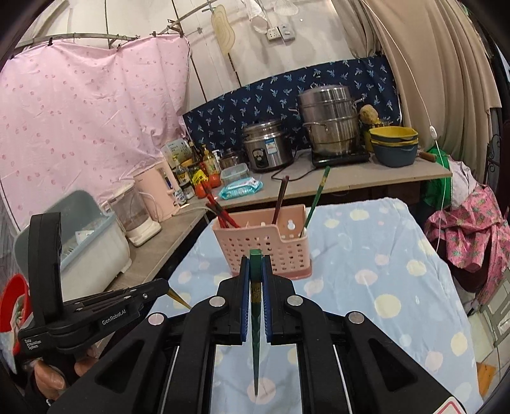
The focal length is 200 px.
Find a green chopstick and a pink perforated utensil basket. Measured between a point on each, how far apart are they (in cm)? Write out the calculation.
Green chopstick: pixel (326, 171), depth ≈ 35.4 cm
Pink perforated utensil basket: pixel (279, 240), depth ≈ 36.7 cm
Difference in the image plane ≈ 16.0 cm
Depth difference = 36.7 - 35.4 = 1.3 cm
Distance = √(difference in the image plane² + depth difference²) = √(16.0² + 1.3²) = 16.1 cm
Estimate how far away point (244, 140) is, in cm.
101.0
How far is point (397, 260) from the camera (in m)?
0.343
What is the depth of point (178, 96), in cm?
112.9
